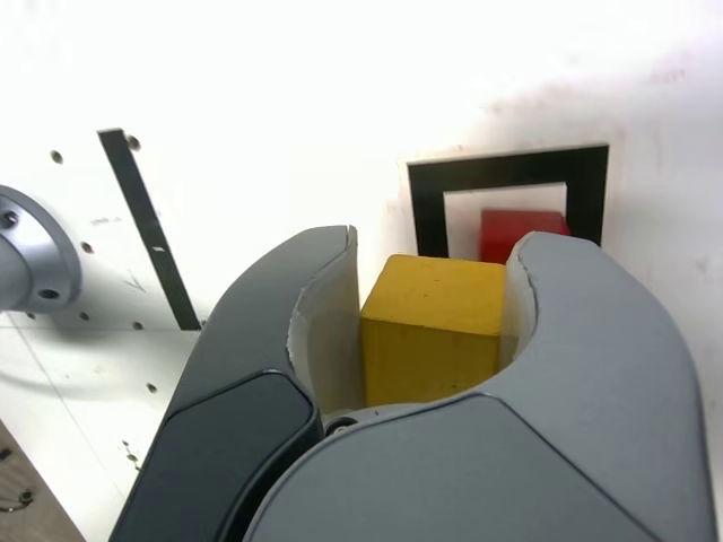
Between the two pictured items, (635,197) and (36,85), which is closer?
(635,197)

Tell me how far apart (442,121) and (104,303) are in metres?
0.290

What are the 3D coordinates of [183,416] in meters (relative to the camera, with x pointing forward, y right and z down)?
(0.070, -0.028, 0.023)

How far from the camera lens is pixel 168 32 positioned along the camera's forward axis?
23.4 cm

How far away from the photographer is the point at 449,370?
0.122 m

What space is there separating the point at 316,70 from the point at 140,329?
24.6 cm

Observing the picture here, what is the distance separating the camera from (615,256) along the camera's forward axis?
0.231 m

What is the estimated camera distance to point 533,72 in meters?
0.202

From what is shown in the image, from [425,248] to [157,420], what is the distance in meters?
0.306

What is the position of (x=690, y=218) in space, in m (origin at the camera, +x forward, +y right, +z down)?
(0.214, 0.163, -0.026)

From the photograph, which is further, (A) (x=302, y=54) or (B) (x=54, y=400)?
(B) (x=54, y=400)

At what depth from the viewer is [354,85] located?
0.734 feet

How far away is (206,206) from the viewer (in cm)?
27.9

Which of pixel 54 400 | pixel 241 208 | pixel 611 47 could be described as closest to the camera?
pixel 611 47

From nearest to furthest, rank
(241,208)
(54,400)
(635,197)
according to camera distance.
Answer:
1. (635,197)
2. (241,208)
3. (54,400)

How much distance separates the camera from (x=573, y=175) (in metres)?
0.218

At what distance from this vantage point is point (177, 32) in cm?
23.3

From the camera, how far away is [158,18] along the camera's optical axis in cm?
23.2

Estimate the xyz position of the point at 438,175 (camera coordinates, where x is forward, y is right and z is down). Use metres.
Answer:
(0.235, 0.043, -0.051)

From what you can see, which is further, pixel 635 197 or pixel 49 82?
pixel 49 82

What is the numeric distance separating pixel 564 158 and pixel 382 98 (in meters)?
0.095

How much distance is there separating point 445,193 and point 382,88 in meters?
0.063

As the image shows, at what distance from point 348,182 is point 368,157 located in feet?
0.062
